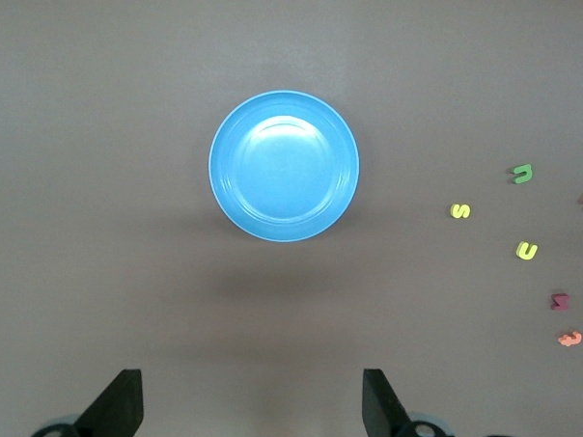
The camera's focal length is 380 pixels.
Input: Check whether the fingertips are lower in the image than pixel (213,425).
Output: no
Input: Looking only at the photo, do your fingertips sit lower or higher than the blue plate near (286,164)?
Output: lower
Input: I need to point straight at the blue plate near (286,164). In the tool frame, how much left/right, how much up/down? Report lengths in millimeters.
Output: right: 22, up: 128
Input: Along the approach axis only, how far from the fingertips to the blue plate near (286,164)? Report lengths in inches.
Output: 14.1
